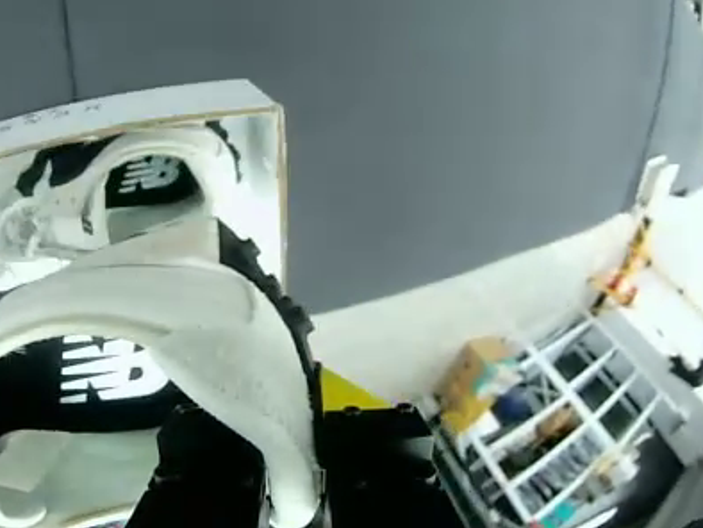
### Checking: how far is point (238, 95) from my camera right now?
Roughly 0.254 metres.

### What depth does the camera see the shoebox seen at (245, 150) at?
Estimated at 0.256 metres.

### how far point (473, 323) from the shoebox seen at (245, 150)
They're about 2.575 metres apart.

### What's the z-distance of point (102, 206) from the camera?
0.209 metres, roughly.

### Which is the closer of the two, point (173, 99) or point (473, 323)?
Point (173, 99), it seems.

